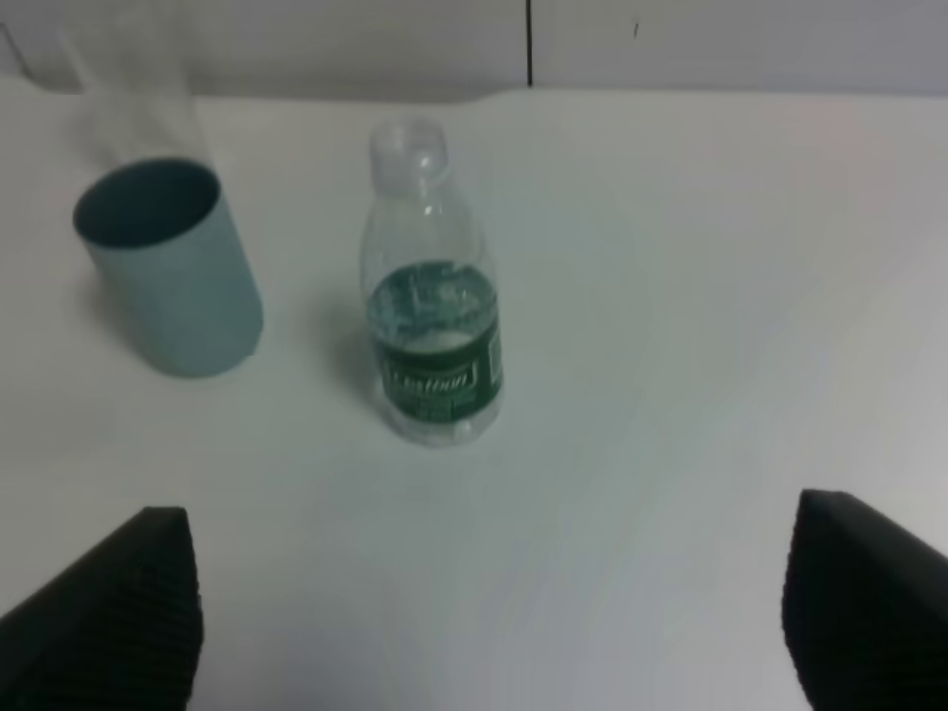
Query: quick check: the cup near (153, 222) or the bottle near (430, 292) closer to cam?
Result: the bottle
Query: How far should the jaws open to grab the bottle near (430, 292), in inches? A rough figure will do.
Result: 2 in
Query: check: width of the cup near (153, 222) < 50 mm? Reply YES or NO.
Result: NO
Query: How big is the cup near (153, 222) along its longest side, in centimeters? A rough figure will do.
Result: 11 cm
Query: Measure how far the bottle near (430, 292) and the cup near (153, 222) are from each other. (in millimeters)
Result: 182 mm
